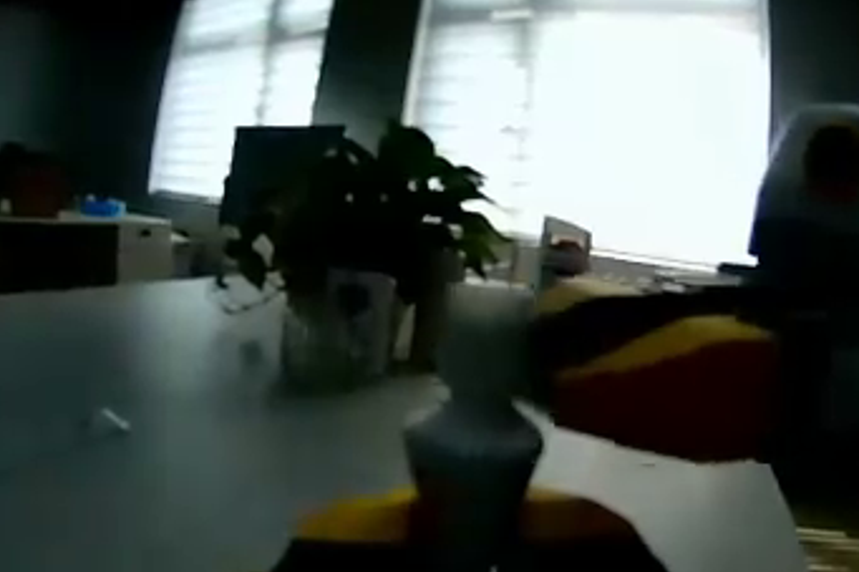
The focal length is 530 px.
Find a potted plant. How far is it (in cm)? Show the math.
Position in the image: (366, 238)
Edges: (325, 157), (424, 358)
Size in the image = √((424 - 325)² + (358 - 157)²) = 224 px
Actual size ≈ 33.6 cm
Depth = focal length · actual size / size in the image = 530 · 33.6 / 224 = 79.5 cm
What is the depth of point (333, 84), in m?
2.817
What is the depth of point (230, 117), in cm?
320.2
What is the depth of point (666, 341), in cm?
8.9
